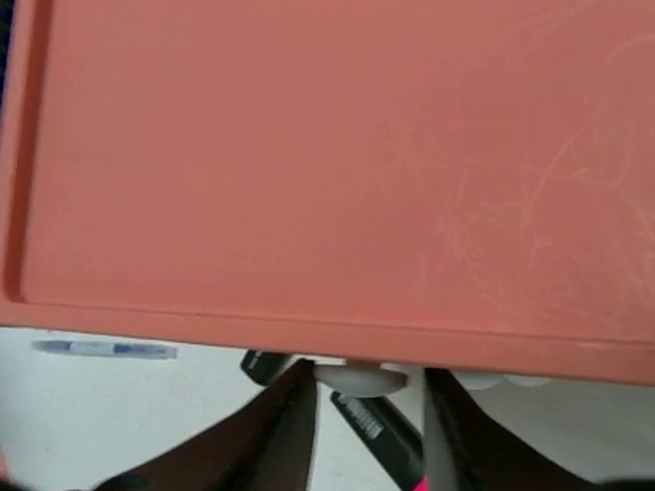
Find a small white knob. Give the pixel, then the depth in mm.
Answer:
[357, 374], 137 mm

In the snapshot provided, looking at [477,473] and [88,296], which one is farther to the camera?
[88,296]

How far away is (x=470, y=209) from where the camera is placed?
93 millimetres

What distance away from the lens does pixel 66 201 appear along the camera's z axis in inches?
5.87

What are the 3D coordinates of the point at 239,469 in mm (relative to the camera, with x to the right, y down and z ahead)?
(-12, 30, 81)

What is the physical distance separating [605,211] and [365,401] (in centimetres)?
26.3

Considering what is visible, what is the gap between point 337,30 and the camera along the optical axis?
11.4 cm

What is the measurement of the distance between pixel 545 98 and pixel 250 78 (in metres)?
0.059

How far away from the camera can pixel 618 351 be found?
0.078 metres

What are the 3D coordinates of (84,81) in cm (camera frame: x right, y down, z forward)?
(-5.6, -3.7, 15.2)

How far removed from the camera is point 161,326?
12.5cm

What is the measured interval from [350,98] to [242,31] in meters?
0.031

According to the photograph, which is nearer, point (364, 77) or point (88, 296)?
point (364, 77)

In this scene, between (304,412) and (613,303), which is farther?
(304,412)

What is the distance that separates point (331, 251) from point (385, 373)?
4.4 centimetres

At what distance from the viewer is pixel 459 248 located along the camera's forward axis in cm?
9.4

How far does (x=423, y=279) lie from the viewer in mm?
97

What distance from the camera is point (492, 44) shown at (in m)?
0.095
